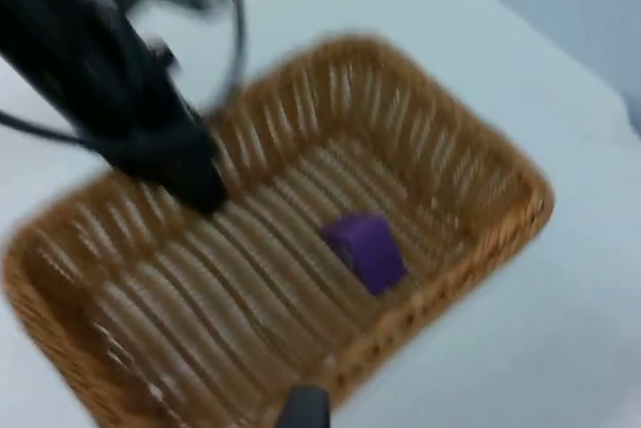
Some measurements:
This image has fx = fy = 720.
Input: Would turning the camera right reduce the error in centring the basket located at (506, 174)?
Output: yes
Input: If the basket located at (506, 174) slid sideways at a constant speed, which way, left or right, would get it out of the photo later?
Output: left
